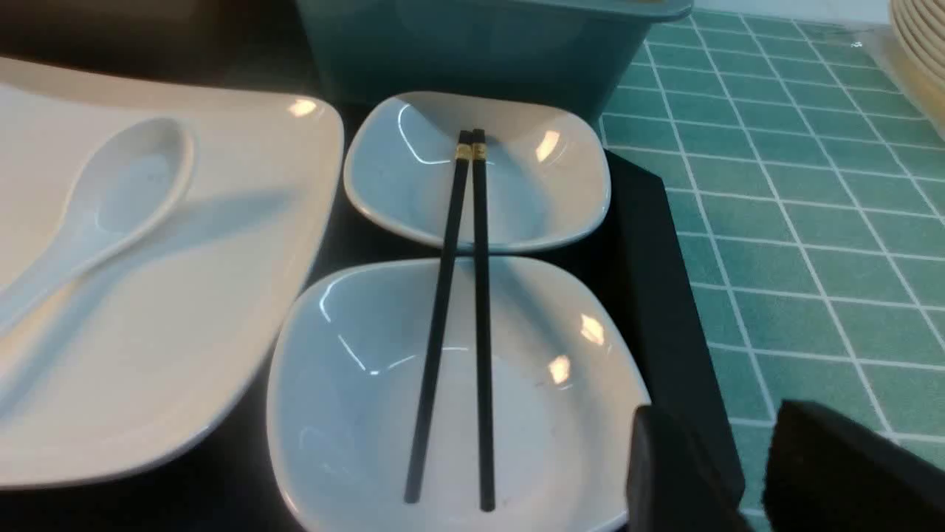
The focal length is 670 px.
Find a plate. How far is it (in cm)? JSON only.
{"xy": [569, 390], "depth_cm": 26.2}
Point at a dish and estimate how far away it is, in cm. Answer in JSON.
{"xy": [549, 174], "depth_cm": 35.6}
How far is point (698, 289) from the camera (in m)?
0.33
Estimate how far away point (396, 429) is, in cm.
24.7
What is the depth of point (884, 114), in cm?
48.2
